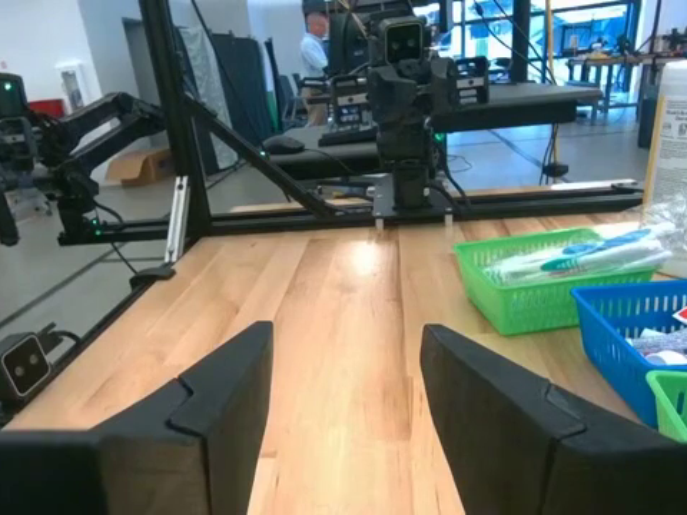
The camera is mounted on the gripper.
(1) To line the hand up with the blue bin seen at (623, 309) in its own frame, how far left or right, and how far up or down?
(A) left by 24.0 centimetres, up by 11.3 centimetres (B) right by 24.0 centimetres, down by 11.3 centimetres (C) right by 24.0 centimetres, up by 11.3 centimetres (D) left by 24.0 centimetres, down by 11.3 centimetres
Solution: B
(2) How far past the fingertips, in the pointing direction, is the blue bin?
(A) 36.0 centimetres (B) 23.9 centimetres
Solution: B
